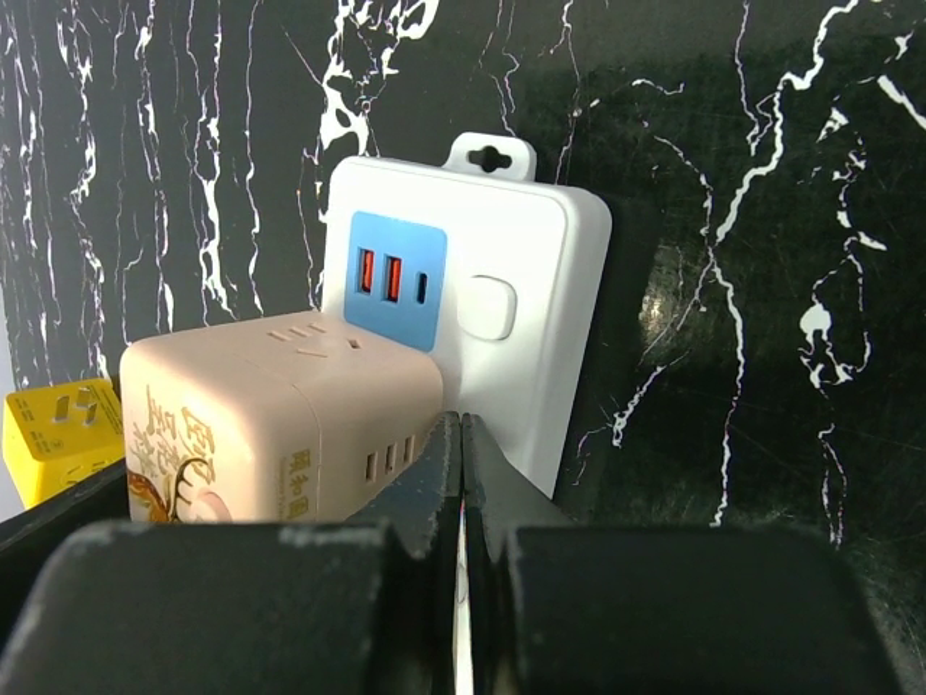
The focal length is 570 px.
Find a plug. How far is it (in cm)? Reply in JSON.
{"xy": [281, 419], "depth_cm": 11.0}
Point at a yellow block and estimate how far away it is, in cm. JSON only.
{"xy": [62, 430], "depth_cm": 35.8}
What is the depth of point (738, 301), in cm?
13.5
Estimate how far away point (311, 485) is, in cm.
11.8
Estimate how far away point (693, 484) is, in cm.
14.9
